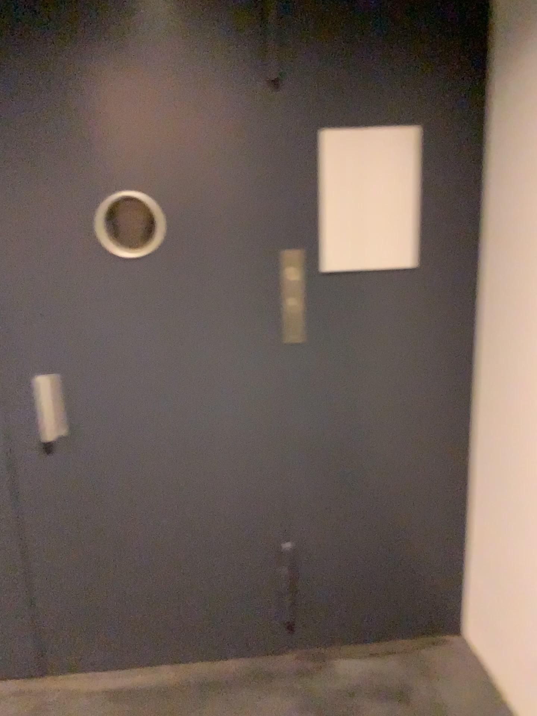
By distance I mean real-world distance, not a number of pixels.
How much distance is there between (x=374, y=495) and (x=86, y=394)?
1.04 meters

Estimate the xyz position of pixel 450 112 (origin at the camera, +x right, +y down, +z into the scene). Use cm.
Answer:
(55, -72, 183)

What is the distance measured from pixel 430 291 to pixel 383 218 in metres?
0.27

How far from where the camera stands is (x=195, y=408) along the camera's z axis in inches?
77.2

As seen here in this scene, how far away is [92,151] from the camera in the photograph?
5.75 ft

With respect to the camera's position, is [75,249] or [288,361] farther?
[288,361]

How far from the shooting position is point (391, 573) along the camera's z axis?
2.21 metres

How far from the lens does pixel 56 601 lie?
2078 millimetres

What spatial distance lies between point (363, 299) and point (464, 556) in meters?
0.97

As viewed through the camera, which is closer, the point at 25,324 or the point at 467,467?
the point at 25,324

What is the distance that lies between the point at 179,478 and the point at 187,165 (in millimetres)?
1004

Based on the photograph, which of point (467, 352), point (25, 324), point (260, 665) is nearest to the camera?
point (25, 324)

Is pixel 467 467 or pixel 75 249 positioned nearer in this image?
pixel 75 249

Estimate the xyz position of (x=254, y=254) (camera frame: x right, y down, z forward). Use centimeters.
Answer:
(-4, -30, 188)

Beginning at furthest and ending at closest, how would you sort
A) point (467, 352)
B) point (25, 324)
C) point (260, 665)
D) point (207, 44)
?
point (260, 665)
point (467, 352)
point (25, 324)
point (207, 44)

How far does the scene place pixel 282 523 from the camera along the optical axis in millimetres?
2094

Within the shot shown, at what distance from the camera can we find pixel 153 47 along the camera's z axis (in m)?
1.71

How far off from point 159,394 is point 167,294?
1.07 feet

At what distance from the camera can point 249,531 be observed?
2.10 metres

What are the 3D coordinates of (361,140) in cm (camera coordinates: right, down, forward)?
(28, -64, 183)

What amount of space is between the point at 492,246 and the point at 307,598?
4.46 feet

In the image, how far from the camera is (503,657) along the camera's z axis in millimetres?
1912

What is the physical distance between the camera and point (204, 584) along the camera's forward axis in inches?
83.6
